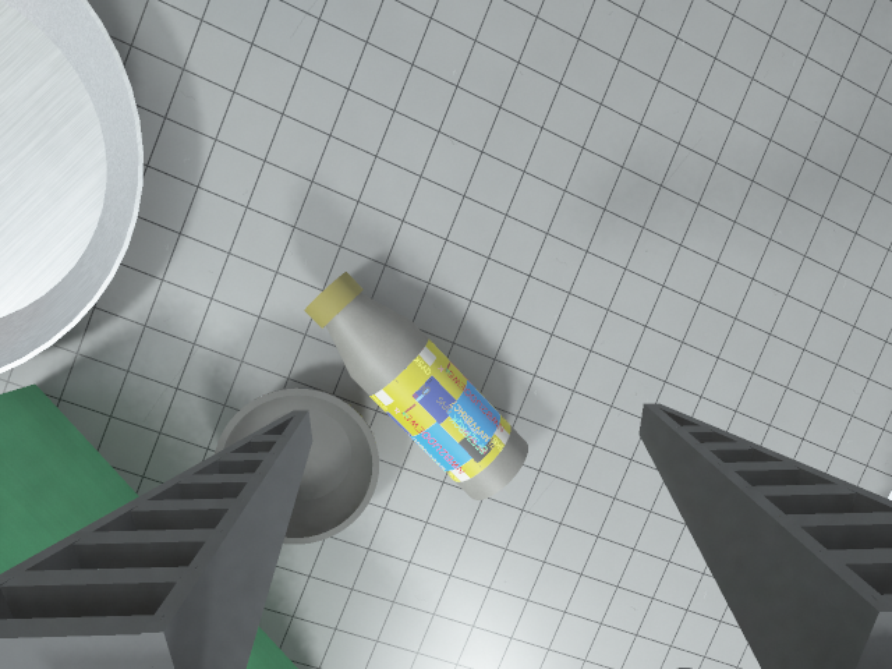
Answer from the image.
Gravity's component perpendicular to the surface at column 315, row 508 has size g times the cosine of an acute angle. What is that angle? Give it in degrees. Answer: 42°
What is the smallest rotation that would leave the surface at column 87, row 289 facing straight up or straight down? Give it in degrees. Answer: 45°
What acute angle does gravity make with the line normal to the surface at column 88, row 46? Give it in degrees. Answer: 42°
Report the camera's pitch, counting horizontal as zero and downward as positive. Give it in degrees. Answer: 81°
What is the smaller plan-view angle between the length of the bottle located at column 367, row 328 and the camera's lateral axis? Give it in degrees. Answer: 47°
